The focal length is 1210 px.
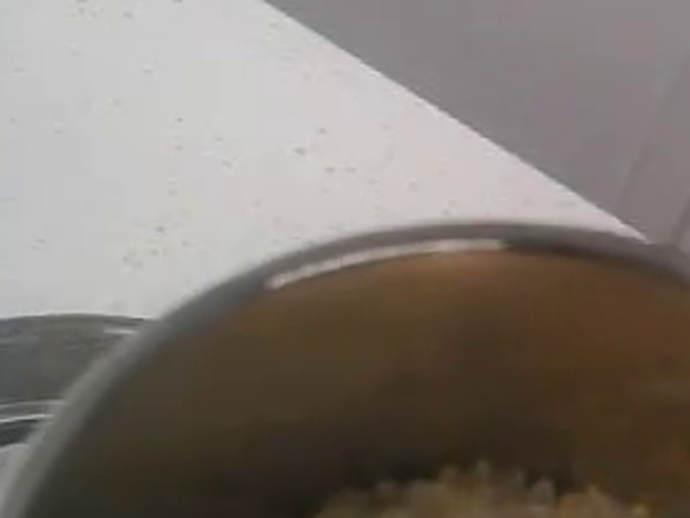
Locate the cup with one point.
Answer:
[526, 344]

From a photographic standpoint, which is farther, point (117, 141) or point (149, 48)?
point (149, 48)

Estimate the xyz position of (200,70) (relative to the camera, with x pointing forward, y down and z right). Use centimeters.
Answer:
(53.9, -8.2, -6.2)

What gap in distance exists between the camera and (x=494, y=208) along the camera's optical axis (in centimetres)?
50.5

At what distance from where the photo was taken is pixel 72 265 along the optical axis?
0.453m

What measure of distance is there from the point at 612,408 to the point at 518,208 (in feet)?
1.334

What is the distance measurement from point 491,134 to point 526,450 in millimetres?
1024

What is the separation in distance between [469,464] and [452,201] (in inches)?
15.60

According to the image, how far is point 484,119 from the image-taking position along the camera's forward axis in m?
1.114

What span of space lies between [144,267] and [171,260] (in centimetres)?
1.0

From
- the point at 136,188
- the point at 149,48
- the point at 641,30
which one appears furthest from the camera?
the point at 641,30

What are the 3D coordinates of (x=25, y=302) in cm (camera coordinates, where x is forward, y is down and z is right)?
(43.8, 1.5, -10.9)

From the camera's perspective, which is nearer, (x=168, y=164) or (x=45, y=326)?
(x=45, y=326)

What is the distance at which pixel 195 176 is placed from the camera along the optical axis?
1.619 feet

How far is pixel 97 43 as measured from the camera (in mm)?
542

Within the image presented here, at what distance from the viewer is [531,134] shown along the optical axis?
42.89 inches

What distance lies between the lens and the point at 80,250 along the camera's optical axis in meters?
0.458

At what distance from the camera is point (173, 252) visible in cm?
46.3
